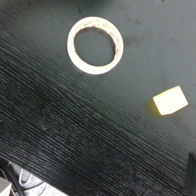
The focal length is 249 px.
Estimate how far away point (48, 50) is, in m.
0.409
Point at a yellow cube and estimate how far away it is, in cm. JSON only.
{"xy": [170, 100], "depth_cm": 42.0}
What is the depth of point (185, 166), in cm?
45.9
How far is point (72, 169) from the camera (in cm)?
39.8
